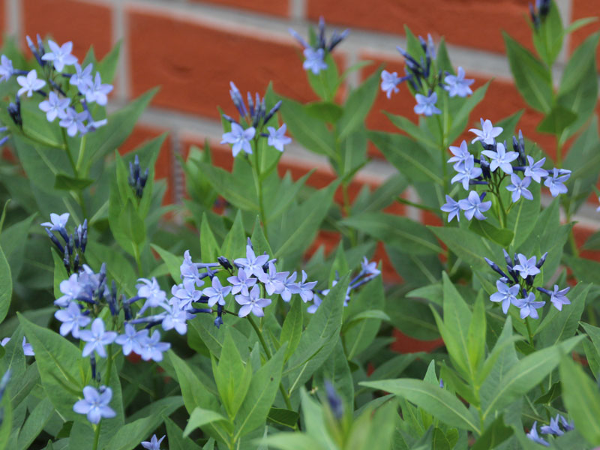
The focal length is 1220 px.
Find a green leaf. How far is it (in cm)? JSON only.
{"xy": [429, 401], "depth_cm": 66.4}
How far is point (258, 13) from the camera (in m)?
1.236
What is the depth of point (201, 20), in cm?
127.0
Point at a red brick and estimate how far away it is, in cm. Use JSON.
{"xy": [208, 63], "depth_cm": 127.5}
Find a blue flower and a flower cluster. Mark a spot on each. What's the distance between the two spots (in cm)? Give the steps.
Blue flower: pixel (95, 404), depth ≈ 66.1 cm
Flower cluster: pixel (496, 172), depth ≈ 76.0 cm
Offset in the image plane ≈ 26.6 cm
Depth offset = 76.0 - 66.1 = 9.9 cm
Distance = √(offset in the image plane² + depth offset²) = √(26.6² + 9.9²) = 28.4 cm
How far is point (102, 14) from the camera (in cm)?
133.5
